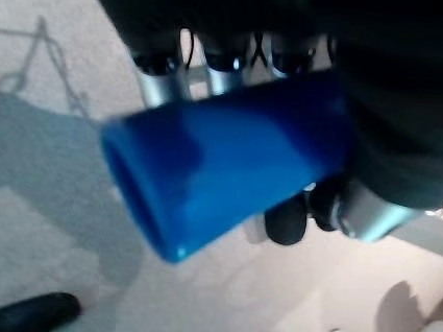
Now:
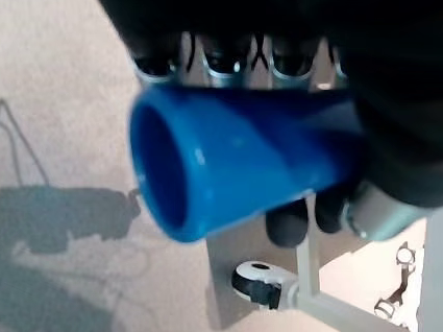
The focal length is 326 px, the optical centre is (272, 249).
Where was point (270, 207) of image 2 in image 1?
on the gripper
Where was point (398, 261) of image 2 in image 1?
hidden
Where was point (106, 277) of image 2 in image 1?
hidden
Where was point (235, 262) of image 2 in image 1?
hidden
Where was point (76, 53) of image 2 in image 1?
out of view
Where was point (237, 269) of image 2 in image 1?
hidden
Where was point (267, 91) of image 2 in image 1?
on the gripper
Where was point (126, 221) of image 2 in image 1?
hidden
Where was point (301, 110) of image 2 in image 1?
on the gripper
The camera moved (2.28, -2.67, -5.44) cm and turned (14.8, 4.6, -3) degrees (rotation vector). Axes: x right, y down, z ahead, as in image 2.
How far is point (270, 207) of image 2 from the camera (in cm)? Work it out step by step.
In image 1: it moves with the camera, so can't triangulate
Depth by eye ≈ 9.7 cm
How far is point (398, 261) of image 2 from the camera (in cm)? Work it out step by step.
In image 1: hidden, so can't triangulate
Depth by eye ≈ 127.4 cm
